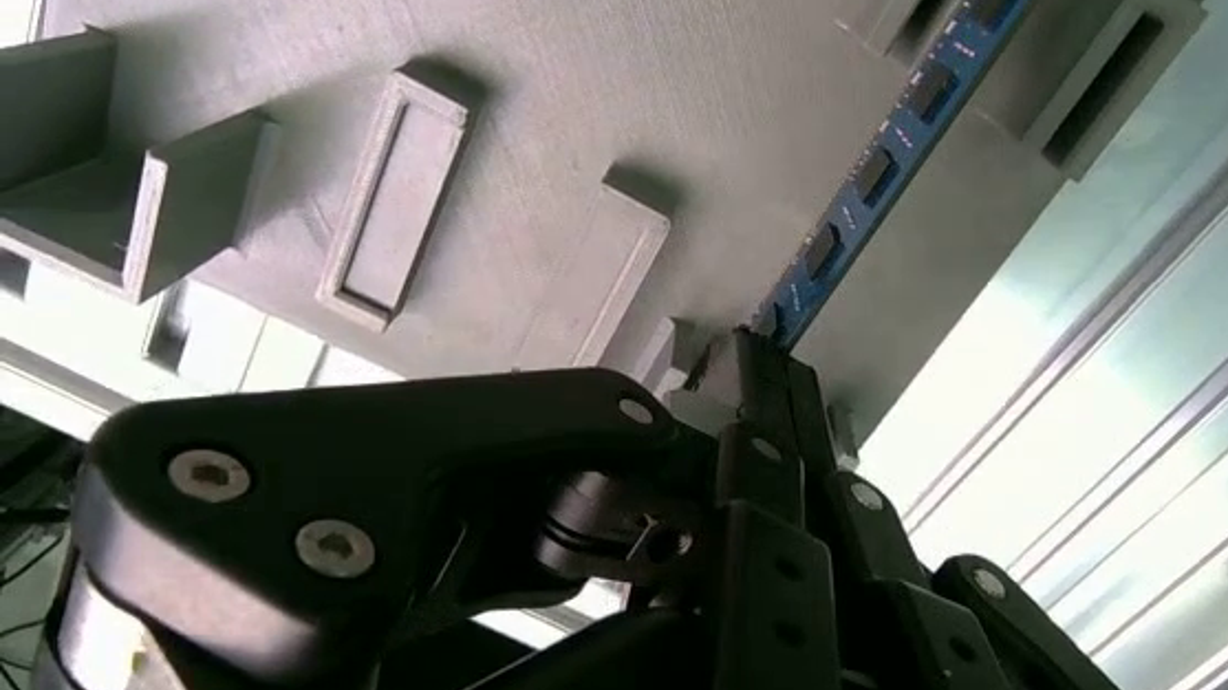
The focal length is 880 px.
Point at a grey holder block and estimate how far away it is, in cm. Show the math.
Location: (413, 148)
Endpoints: (354, 181), (436, 212)
Apparent span = sqrt((436 - 354)**2 + (212 - 181)**2) = 88 px
Real span ~ 1.8 cm
Distance from the camera = focal length * real span / apparent span = 880 * 1.8 / 88 = 18.0 cm
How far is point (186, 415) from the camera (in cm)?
7.7
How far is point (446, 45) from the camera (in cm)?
18.2
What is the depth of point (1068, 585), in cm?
25.9
